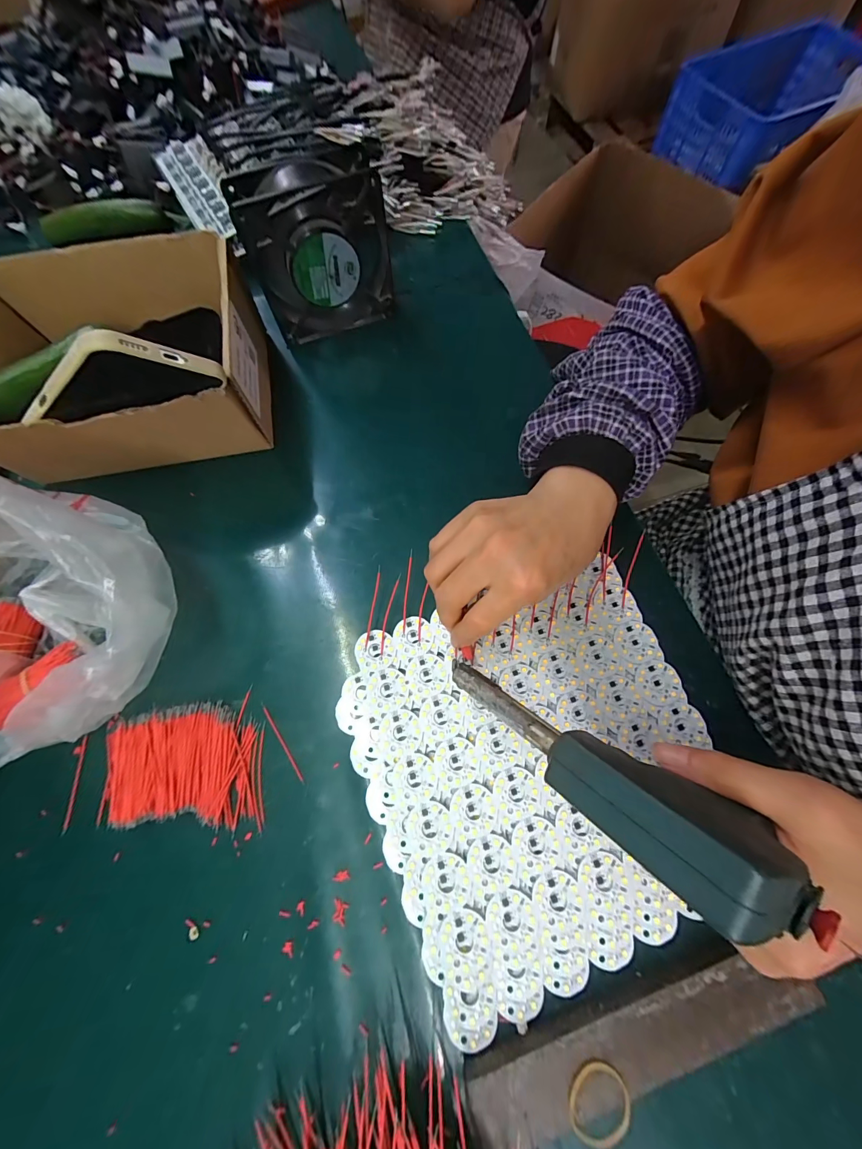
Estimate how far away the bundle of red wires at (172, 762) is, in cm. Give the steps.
Edge pixels: (106, 764), (263, 764)
Real size ≈ 11.1 cm
Size in pixels = 263 - 106 = 157 px
Focal length ≈ 370 px
Depth = focal length × real size / size in pixels = 370 × 11.1 / 157 = 26.2 cm
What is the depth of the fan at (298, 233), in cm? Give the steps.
Edge pixels: (292, 156), (348, 330)
Real size ≈ 16.9 cm
Size in pixels = √((348 - 292)² + (330 - 156)²) = 183 px
Depth = focal length × real size / size in pixels = 370 × 16.9 / 183 = 34.2 cm
